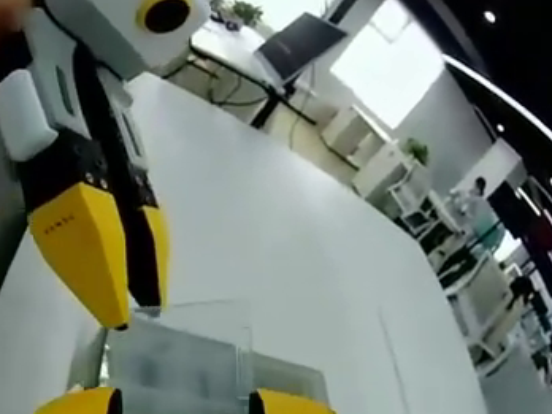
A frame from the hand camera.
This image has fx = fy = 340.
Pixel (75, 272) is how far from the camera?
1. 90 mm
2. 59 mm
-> 1
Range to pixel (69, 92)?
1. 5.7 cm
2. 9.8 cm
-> 2
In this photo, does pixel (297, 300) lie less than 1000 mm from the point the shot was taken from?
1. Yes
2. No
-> 1
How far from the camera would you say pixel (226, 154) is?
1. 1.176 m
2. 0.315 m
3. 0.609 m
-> 3
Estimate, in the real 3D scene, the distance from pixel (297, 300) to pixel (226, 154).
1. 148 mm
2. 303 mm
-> 2
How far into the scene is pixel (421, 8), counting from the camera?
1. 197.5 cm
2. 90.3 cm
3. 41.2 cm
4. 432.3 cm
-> 4
